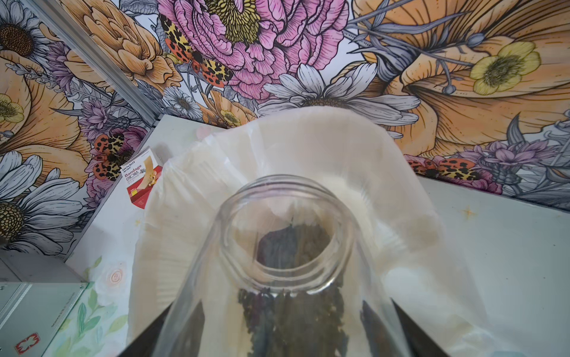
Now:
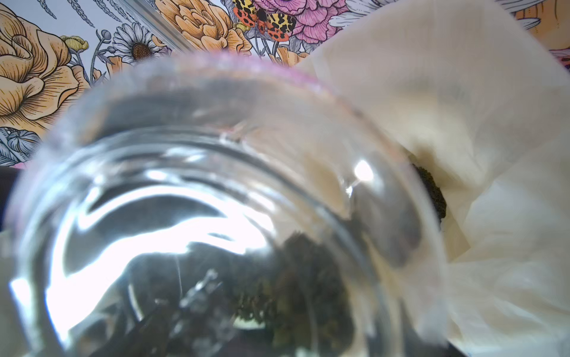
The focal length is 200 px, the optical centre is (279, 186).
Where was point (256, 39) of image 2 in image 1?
[188, 75]
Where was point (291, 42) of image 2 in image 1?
[226, 90]
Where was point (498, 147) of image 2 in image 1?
[387, 242]
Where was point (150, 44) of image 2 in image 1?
[34, 31]
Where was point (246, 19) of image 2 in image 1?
[179, 54]
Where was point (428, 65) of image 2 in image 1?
[341, 161]
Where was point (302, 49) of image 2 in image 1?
[236, 99]
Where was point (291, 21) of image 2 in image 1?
[227, 72]
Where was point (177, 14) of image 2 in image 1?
[88, 15]
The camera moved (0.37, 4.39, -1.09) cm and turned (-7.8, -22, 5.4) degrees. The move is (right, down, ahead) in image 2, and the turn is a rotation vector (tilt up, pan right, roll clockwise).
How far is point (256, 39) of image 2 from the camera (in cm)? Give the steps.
Same point in image 1: (188, 75)
Lens distortion: small, but non-square pixels can throw off triangulation
Estimated depth: about 51.3 cm
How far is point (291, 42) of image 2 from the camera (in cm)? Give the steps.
Same point in image 1: (226, 90)
Lens distortion: small, but non-square pixels can throw off triangulation
Estimated depth: about 48.0 cm
